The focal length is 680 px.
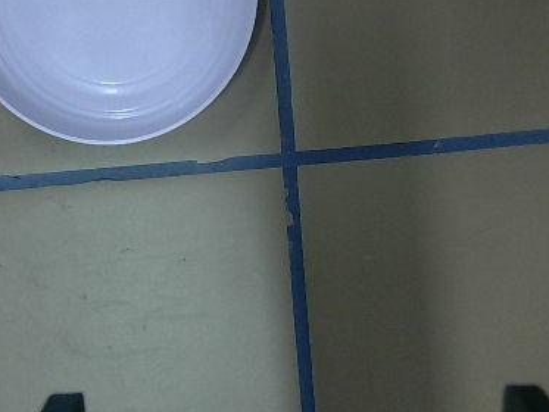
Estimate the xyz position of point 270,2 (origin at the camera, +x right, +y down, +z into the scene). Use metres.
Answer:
(-0.003, -0.139, 0.457)

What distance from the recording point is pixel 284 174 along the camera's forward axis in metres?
0.478

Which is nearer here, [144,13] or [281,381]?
[144,13]

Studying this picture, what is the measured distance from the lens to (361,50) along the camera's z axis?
0.465 metres

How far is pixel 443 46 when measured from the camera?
1.531 feet

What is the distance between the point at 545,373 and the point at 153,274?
28.8 centimetres

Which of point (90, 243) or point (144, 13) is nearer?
point (144, 13)

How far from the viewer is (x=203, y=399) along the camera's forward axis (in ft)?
1.649

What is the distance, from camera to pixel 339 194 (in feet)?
1.579

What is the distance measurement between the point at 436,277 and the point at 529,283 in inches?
2.56

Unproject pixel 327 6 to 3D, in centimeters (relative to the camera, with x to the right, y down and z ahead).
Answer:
(3.6, -13.6, 45.9)

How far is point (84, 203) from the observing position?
18.76 inches

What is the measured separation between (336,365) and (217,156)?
0.173m

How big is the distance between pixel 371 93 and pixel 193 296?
0.190 meters

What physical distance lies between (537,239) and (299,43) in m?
0.216

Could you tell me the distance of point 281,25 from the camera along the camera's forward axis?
1.510 feet

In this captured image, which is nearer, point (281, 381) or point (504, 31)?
point (504, 31)

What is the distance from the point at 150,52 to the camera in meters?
0.454

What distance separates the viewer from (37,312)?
0.488 metres

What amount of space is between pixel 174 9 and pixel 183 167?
0.108 meters

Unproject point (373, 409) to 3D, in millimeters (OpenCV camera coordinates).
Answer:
(70, 146, 507)
